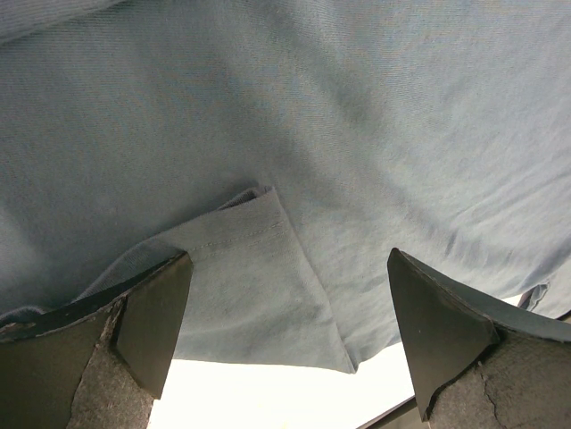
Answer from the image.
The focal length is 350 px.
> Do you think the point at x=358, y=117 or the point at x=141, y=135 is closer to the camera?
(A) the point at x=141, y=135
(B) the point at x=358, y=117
A
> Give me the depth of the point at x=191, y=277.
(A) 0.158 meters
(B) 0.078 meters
A
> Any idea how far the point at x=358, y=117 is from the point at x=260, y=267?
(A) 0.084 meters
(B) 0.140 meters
A
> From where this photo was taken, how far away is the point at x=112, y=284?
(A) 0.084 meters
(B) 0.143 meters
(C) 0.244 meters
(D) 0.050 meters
B
